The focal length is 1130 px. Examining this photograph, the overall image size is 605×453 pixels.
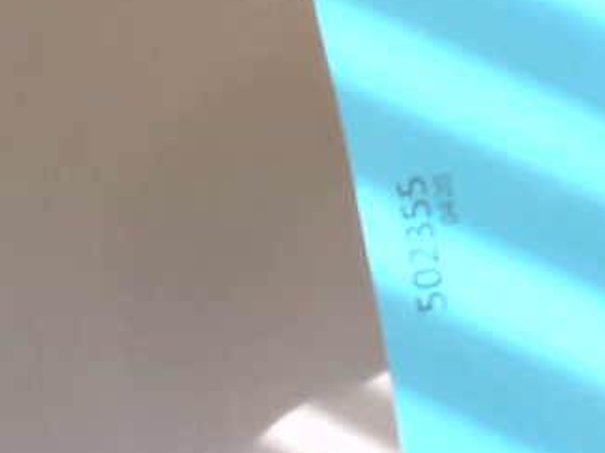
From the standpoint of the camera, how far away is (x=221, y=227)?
213 mm

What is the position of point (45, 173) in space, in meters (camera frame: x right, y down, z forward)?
(-0.042, -0.009, 0.186)

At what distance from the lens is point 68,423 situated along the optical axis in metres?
0.20

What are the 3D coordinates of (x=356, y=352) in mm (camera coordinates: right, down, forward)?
(11, 25, 224)

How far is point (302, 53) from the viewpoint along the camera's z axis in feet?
0.67

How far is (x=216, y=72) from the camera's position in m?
0.20

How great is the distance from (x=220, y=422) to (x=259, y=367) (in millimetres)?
13

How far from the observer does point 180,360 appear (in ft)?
0.70

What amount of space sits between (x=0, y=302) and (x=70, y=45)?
0.04 metres

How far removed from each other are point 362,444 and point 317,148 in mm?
59

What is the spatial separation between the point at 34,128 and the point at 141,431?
63mm

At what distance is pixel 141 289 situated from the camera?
208 millimetres

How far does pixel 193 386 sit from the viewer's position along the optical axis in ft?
0.71

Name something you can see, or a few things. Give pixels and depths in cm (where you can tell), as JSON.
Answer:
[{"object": "turquoise knife", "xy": [512, 223]}, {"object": "white bowl", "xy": [53, 186], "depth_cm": 18.8}]

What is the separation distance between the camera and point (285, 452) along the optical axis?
0.732 feet
